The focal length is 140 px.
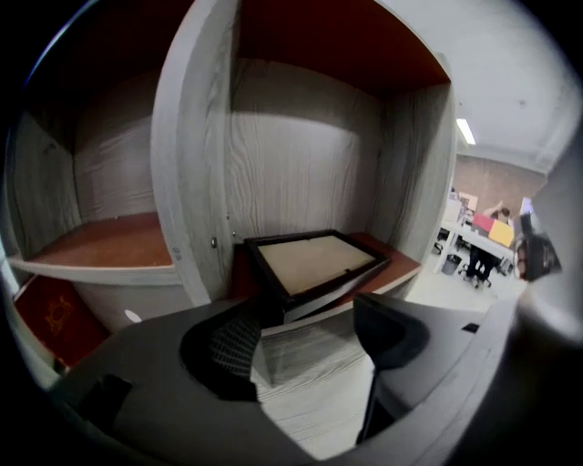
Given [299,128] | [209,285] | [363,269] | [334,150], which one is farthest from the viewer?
[334,150]

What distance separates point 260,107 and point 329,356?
478 millimetres

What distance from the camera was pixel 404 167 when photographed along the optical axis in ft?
0.548

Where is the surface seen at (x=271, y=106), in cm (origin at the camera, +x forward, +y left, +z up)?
(13.6, 3.1, 15.5)

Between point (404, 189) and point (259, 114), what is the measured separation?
0.231 meters

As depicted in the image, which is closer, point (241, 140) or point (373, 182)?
point (241, 140)

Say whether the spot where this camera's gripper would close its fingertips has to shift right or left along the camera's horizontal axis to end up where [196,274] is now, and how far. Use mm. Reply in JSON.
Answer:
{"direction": "left", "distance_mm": 57}

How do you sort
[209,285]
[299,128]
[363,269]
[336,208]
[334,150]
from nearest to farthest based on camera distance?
[209,285], [363,269], [299,128], [334,150], [336,208]

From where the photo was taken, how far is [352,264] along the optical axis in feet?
0.481

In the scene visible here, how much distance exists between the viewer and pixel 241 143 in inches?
5.60

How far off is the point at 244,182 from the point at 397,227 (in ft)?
0.786

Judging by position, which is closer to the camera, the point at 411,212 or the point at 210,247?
the point at 210,247

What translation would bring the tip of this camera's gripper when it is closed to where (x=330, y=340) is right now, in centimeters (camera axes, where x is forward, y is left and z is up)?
(17.5, -7.8, -22.6)

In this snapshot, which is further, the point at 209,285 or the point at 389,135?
the point at 389,135

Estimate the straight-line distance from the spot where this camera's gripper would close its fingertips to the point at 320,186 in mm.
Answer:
152

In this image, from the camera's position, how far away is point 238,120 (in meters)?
0.130

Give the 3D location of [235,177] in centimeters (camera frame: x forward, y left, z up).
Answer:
(15.4, 7.4, 6.6)

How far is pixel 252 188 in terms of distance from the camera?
167 millimetres

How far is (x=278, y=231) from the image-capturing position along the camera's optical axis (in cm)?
20.2

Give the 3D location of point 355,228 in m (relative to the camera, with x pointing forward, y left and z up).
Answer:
(0.250, -0.114, 0.003)

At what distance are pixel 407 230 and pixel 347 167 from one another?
0.138 m

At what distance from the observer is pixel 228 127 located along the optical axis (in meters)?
0.126

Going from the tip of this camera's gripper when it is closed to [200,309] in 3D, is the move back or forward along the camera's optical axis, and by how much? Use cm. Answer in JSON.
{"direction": "back", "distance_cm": 5.4}

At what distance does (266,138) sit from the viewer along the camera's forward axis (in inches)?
5.93

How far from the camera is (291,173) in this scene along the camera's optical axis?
17.8 cm

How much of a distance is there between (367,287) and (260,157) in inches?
7.67

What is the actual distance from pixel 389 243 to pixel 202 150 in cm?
26.9
